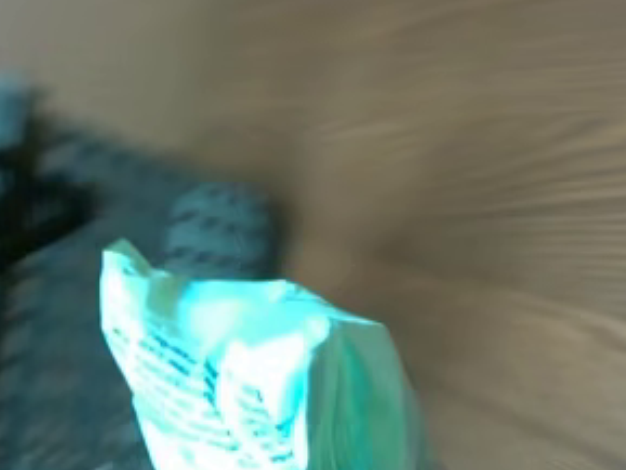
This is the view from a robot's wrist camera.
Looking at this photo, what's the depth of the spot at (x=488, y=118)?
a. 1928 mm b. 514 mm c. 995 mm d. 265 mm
b
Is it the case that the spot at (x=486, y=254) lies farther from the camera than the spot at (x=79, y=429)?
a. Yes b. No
b
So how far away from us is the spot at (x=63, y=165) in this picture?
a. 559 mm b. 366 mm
a
